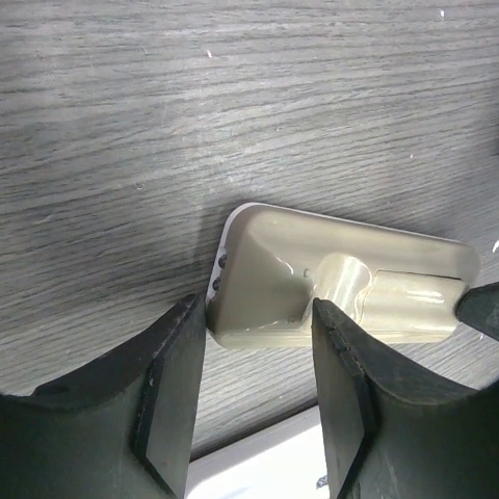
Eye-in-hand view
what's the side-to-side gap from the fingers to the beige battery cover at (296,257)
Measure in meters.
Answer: Right 0.013m
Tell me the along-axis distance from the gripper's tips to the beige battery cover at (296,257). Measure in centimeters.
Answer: Around 0.9cm
